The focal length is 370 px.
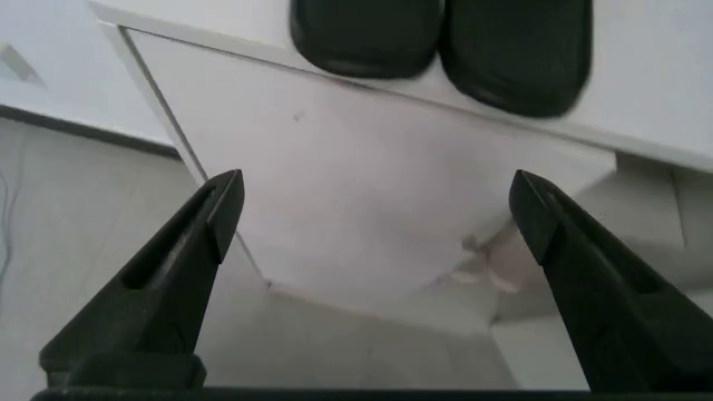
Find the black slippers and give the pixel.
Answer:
[445,28]

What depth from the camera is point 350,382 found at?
81.6cm

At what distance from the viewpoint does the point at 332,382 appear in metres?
0.81

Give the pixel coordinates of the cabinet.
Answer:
(334, 224)
